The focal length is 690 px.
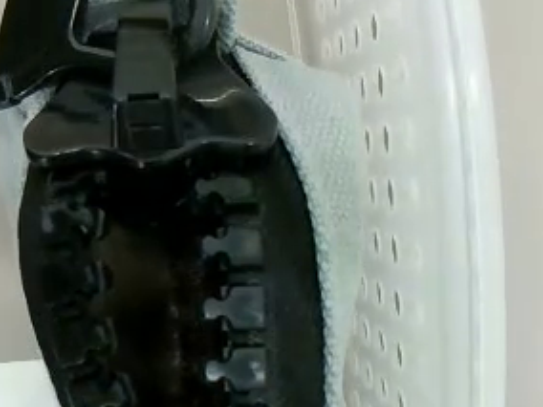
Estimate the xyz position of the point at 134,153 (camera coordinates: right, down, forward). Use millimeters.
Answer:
(-17, -7, 87)

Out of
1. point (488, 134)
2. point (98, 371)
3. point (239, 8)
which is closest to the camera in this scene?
point (98, 371)

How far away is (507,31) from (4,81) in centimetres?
14.9

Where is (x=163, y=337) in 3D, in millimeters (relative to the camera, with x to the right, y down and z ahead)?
(-14, 17, 87)

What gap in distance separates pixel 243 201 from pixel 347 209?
2.8 cm

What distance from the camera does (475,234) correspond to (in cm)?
12.3

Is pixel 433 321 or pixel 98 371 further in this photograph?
pixel 433 321

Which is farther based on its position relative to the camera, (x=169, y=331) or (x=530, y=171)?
(x=530, y=171)

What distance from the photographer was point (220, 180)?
0.088 meters

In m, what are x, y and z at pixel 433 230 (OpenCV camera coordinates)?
(0.031, 0.005, 0.132)

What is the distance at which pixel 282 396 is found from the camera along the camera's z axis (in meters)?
0.087

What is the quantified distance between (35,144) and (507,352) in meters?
0.165

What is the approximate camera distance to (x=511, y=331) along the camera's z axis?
8.02 inches

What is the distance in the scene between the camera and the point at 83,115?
95mm

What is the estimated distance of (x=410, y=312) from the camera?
0.475ft

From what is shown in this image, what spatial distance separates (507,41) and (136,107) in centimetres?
14.5

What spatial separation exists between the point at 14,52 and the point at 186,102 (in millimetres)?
34

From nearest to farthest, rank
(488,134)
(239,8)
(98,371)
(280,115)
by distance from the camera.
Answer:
(98,371), (280,115), (488,134), (239,8)

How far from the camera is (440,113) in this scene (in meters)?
0.123

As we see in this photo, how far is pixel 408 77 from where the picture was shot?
134mm

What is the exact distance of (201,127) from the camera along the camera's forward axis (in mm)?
90

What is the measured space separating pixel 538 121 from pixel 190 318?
0.499 feet

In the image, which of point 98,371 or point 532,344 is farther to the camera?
point 532,344
